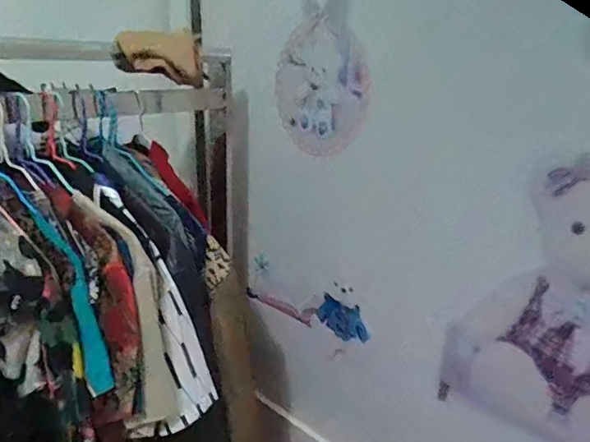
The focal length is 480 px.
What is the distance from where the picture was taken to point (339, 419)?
1.135 m

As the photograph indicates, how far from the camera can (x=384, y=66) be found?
2.958 ft

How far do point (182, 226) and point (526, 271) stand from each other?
552 mm

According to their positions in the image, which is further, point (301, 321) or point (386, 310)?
point (301, 321)

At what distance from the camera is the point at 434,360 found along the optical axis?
0.918 m

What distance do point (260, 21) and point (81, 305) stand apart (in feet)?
2.725

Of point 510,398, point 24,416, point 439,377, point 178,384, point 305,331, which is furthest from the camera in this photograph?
point 305,331

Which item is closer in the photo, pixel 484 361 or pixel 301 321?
pixel 484 361

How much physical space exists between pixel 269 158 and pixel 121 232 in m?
0.587

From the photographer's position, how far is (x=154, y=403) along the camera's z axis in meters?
0.685

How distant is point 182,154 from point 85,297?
29.39 inches

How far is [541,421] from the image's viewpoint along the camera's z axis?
31.18 inches

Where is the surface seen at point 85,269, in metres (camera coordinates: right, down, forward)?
(-0.288, 0.067, 0.655)

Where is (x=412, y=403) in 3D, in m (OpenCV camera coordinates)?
(0.243, 0.380, 0.988)

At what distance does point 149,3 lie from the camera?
4.207 feet

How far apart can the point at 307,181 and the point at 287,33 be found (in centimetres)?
34.6

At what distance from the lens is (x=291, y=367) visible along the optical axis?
122.4cm

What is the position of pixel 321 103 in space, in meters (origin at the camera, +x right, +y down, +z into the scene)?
(0.060, -0.265, 1.067)

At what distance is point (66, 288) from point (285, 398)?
781mm

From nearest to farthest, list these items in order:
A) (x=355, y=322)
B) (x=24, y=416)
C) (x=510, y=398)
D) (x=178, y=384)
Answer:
(x=24, y=416), (x=178, y=384), (x=510, y=398), (x=355, y=322)

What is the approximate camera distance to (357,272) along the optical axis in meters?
1.022

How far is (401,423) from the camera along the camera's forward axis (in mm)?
1014

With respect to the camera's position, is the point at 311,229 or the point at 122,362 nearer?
the point at 122,362
